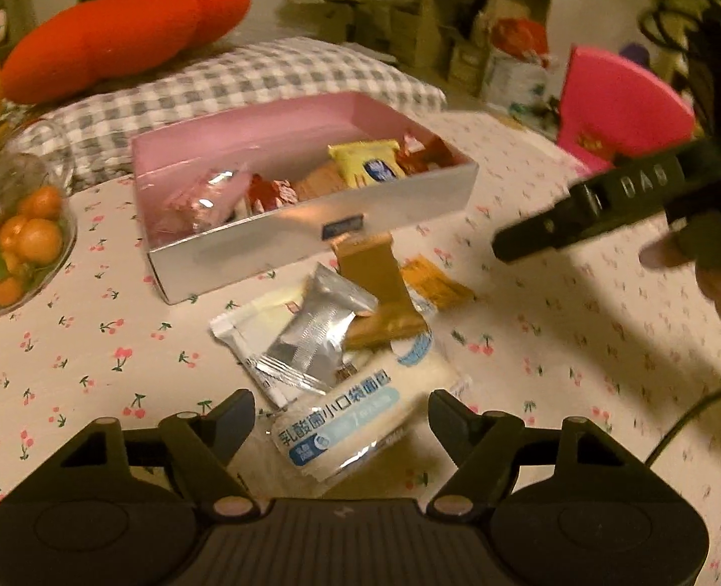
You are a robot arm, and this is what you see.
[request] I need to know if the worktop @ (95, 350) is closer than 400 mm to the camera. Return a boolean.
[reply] true
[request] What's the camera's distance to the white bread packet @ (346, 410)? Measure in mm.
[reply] 151 mm
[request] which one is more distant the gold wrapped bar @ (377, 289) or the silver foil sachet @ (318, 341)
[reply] the gold wrapped bar
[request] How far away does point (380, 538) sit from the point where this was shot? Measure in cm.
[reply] 5.0 cm
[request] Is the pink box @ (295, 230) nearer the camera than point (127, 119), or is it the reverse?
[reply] the pink box @ (295, 230)
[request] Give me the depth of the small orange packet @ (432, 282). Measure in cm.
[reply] 23.7 cm
